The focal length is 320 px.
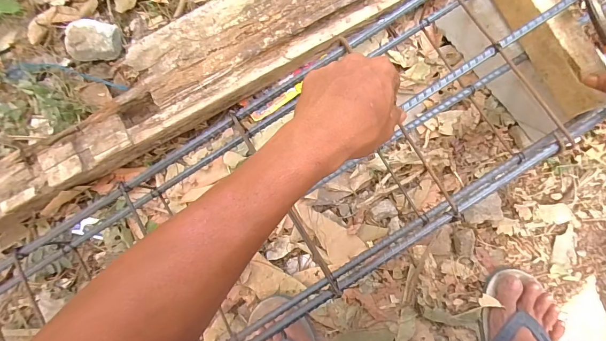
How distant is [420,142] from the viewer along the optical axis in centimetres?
54.9

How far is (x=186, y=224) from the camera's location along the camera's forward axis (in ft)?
0.659

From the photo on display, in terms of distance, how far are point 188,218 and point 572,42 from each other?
0.463 m

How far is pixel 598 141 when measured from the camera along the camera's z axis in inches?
20.35

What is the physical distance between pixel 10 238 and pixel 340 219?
559 mm

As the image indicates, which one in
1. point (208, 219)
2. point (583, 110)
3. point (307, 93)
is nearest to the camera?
point (208, 219)

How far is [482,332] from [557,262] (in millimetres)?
161

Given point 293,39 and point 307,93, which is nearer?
point 307,93

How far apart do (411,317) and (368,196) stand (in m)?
0.199

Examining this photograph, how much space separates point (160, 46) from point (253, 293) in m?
0.420

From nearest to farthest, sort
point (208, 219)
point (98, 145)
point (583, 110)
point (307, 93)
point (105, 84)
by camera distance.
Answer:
point (208, 219)
point (307, 93)
point (583, 110)
point (98, 145)
point (105, 84)

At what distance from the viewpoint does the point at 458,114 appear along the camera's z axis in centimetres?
52.7

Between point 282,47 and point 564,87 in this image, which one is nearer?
point 564,87

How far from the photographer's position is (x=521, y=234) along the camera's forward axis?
0.516 meters

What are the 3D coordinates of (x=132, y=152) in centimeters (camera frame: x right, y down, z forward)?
(-27.5, -3.0, 52.4)

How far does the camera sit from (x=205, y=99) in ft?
1.664

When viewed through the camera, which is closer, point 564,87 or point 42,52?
point 564,87

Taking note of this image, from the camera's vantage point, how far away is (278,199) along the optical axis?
0.214m

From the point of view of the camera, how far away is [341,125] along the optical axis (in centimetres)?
23.9

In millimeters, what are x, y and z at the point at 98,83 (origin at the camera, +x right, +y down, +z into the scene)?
(-360, -153, 572)

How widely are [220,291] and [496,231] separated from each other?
47.8cm

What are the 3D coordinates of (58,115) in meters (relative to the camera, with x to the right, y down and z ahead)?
(-0.421, -0.094, 0.560)

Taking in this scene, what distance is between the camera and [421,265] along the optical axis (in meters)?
0.512
